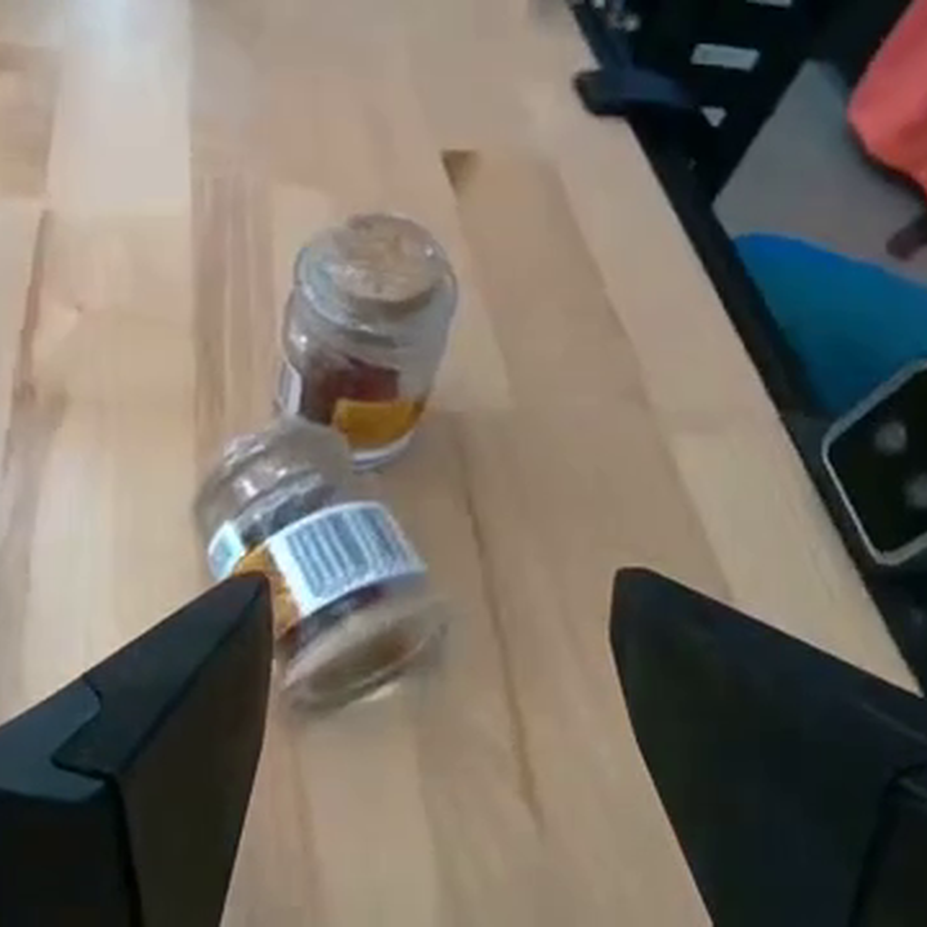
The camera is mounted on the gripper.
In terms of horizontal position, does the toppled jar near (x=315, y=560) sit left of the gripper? Yes.
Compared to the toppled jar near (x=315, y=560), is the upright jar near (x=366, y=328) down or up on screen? Up.
